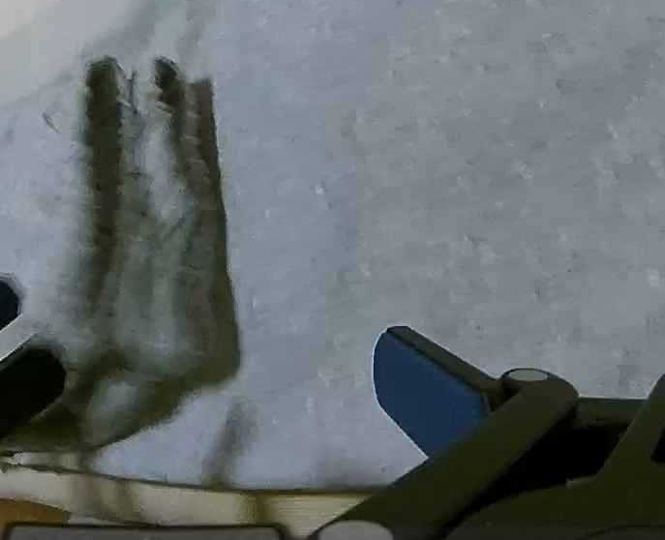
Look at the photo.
How much farther from the camera is the surface at (121,470) than the surface at (640,331)?
[A] 11.4 cm
[B] 22.2 cm
A
Tell me how far into the scene the surface at (410,234) sits, measured from the camera.
[A] 20.8 cm
[B] 9.5 cm
A
Roughly how far is the surface at (121,470) from the cloth near (556,28) in the actual scene?
[A] 11.4 cm
[B] 22.4 cm
B
is the surface at (335,318) nearer to camera compared to the cloth near (556,28)
[A] No
[B] Yes
A
